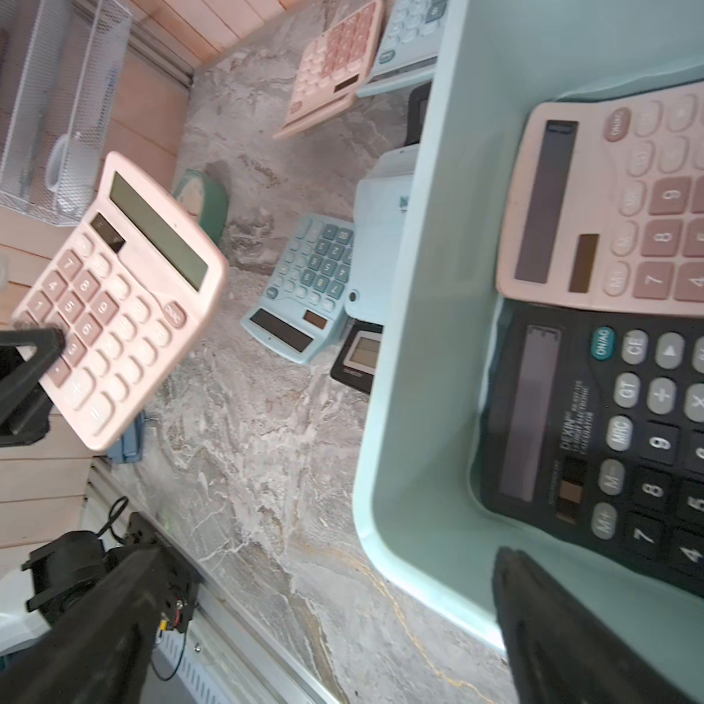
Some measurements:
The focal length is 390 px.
Would a person facing the camera see the pink calculator @ [128, 287] to the right of the black calculator @ [691, 446]?
yes
To guard the black calculator @ [691, 446] against a sideways collision with the pink calculator @ [128, 287], on which side of the black calculator @ [691, 446] should a bumper go, left or right?
left
